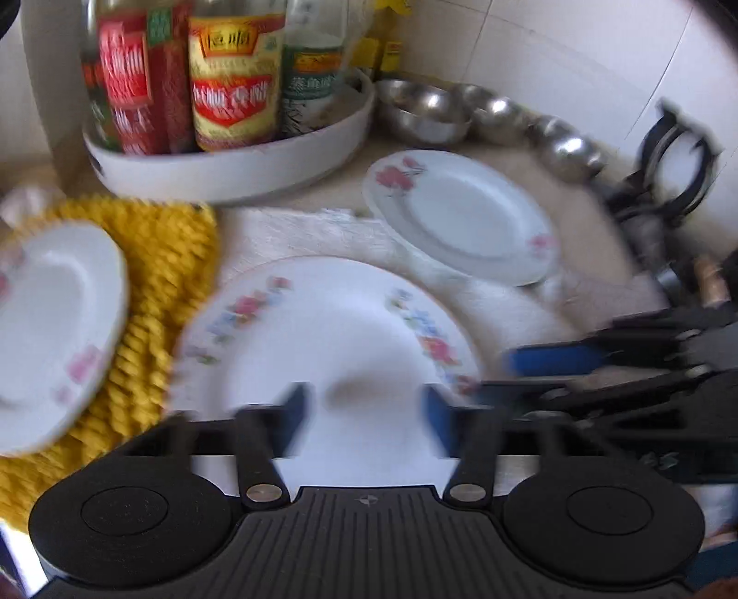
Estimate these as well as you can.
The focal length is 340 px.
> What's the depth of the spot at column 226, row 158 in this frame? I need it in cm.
19.9 centimetres.
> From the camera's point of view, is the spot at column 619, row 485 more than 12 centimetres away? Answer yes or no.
No.
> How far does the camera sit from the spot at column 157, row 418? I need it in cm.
14.2 centimetres.
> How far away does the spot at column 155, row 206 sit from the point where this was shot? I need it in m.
0.211 metres.
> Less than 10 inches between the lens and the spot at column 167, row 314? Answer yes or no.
Yes.
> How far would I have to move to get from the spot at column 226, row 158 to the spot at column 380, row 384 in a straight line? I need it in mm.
175 millimetres.
